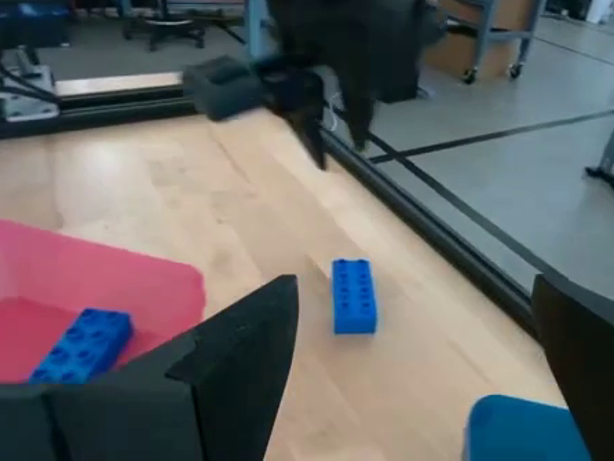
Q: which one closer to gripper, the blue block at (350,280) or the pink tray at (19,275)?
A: the blue block
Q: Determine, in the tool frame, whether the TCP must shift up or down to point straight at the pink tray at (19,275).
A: down
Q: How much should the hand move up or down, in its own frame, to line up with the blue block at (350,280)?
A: 118 mm down
